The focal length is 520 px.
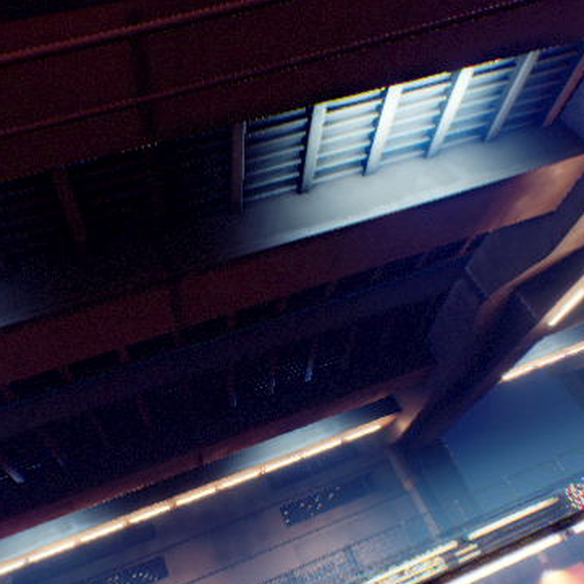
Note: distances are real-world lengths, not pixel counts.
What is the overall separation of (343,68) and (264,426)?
15.2 metres

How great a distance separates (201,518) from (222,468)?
16.1 m

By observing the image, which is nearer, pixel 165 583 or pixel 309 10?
pixel 309 10

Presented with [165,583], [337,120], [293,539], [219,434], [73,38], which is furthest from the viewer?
[293,539]

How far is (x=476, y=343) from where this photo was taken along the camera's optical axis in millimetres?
22043

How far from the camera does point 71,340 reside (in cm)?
1124

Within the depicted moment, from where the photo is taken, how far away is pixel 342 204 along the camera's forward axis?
1290cm

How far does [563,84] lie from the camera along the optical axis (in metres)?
14.4

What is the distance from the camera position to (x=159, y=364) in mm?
18313

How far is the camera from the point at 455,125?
14.2m

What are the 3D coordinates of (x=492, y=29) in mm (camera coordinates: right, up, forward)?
(3331, 4334, 9998)

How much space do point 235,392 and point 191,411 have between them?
2.01 m

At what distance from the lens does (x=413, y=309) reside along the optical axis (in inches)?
888

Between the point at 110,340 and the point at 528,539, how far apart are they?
9255 mm

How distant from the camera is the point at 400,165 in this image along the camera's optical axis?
1389cm

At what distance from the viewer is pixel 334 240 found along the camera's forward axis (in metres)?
12.8

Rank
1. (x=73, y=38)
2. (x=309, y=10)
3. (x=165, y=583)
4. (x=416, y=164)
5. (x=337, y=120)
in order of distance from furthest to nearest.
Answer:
(x=165, y=583) > (x=416, y=164) > (x=337, y=120) > (x=309, y=10) > (x=73, y=38)

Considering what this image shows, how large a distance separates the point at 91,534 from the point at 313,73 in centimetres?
2326

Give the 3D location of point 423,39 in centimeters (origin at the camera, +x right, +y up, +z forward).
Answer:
(206, 401, 944)

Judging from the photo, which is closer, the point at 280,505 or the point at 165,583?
the point at 165,583

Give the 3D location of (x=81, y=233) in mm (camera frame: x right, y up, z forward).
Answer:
(-4425, 1175, 10741)

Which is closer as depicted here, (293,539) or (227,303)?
(227,303)

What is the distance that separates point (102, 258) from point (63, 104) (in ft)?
14.5
